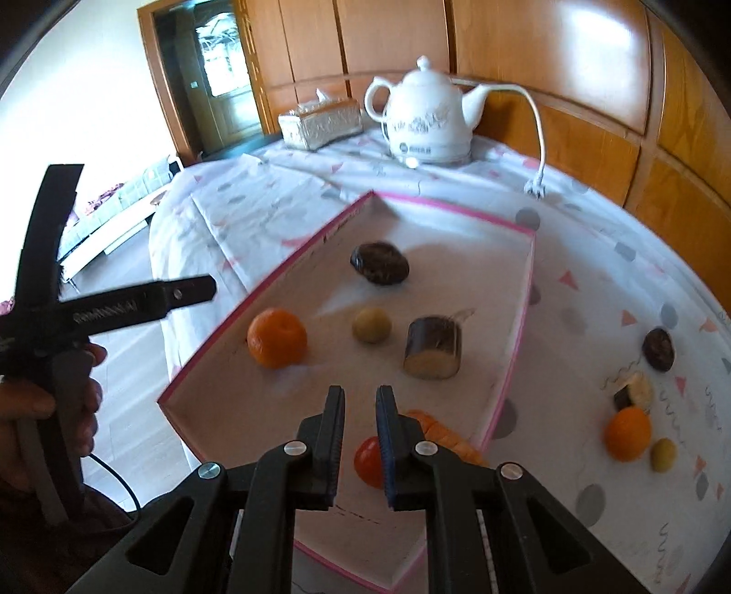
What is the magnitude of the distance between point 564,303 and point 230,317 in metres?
0.29

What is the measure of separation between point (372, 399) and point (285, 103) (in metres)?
1.30

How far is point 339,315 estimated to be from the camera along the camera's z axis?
0.725ft

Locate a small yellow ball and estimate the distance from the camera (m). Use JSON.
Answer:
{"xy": [371, 325], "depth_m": 0.185}

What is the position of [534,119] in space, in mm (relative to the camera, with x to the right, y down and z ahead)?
(293, -335, 313)

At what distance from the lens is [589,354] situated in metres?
0.17

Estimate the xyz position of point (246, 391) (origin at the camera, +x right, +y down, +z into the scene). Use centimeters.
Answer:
(-8.1, 5.2, 18.6)

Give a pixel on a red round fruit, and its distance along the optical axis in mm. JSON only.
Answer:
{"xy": [368, 460], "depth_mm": 129}

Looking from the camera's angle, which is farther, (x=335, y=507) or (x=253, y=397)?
(x=253, y=397)

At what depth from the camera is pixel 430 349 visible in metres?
0.15

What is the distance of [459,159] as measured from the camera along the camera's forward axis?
0.40 meters

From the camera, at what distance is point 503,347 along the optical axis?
0.18m

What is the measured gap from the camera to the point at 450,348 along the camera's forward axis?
15.4 cm

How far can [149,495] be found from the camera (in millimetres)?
565

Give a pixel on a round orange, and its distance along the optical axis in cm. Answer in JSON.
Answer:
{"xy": [277, 338], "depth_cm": 17.3}

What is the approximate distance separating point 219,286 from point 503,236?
0.29 metres

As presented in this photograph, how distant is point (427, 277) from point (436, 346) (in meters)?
0.10

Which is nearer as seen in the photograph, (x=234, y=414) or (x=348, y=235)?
(x=234, y=414)

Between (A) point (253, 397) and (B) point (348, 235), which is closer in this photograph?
(A) point (253, 397)

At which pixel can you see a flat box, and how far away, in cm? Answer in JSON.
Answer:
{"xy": [507, 363], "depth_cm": 15.5}

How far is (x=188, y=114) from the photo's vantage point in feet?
8.01
